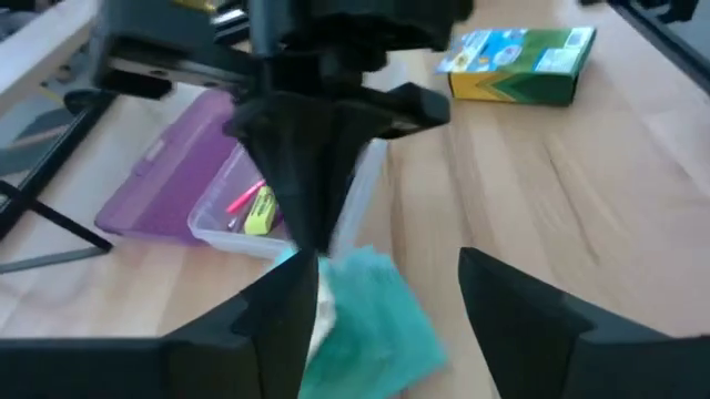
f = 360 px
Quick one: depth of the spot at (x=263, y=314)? around 2.6 in
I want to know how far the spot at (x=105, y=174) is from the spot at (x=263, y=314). around 19.8 in
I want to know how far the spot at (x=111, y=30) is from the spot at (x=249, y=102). around 2.2 in
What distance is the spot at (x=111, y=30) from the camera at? around 4.3 in
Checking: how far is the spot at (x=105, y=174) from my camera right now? around 18.1 in
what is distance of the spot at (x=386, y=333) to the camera around 8.0 in
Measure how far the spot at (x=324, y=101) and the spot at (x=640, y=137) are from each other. around 8.7 in
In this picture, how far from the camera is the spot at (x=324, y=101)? around 6.5 in
